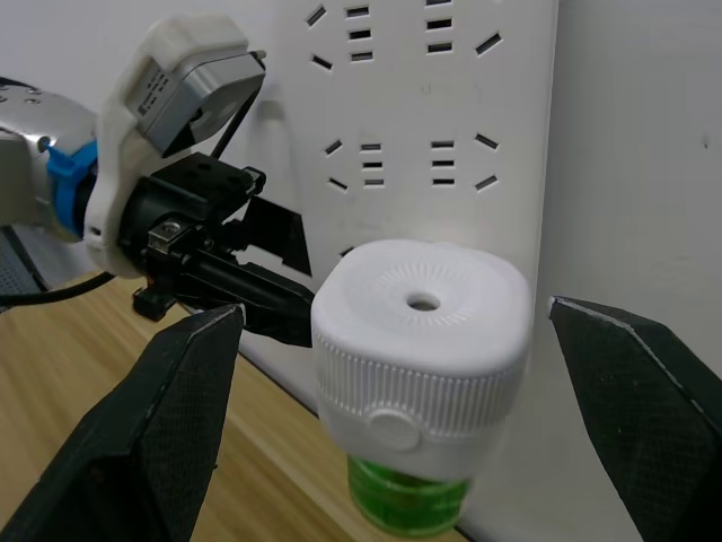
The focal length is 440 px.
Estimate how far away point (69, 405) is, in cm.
43.4
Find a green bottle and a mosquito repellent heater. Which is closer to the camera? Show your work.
Green bottle: at (406, 504), depth ≈ 12.5 cm
Mosquito repellent heater: at (420, 339), depth ≈ 10.1 cm
Comparison: 10.1 < 12.5
Closer: mosquito repellent heater
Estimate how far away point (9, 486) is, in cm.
37.2
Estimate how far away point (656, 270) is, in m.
0.156
